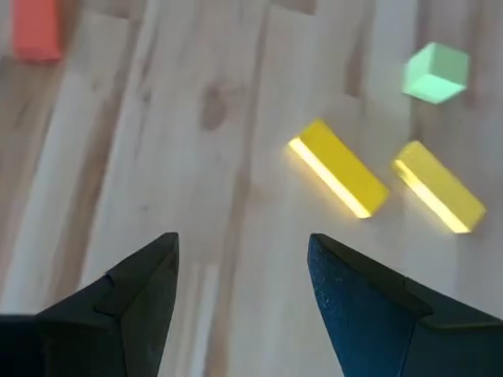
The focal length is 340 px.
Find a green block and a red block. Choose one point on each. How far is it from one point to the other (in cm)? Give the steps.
Green block: pixel (438, 67), depth ≈ 25.0 cm
Red block: pixel (44, 27), depth ≈ 23.0 cm
Difference across the image ≈ 28.3 cm
Depth difference = 25.0 − 23.0 = 2.0 cm
Distance = √(difference across the image² + depth difference²) = √(28.3² + 2.0²) = 28.4 cm
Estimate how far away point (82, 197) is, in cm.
22.8
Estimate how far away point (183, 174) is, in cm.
24.0
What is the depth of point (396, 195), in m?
0.259
